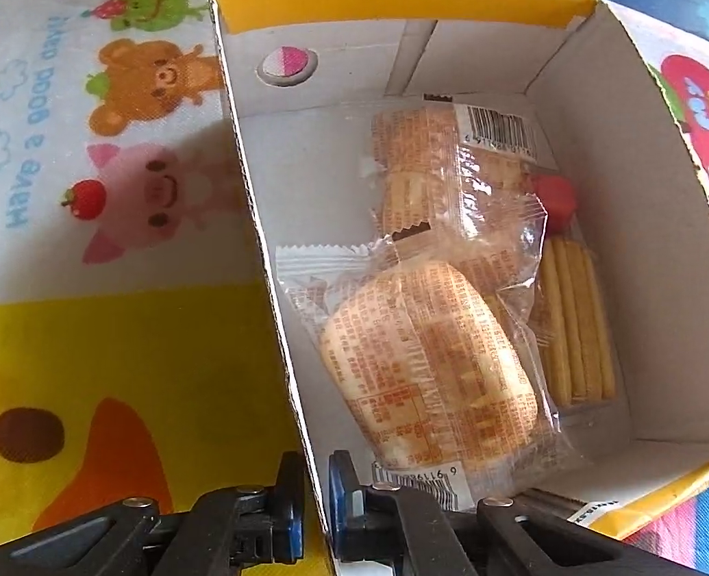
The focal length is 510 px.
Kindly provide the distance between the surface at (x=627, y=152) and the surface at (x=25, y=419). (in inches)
10.1 inches

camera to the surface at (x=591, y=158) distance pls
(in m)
0.198 metres

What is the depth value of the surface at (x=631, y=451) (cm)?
18.7 centimetres

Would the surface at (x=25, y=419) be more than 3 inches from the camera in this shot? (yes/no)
yes

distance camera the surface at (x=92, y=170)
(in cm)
19.6 centimetres

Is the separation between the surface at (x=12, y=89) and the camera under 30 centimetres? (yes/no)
yes

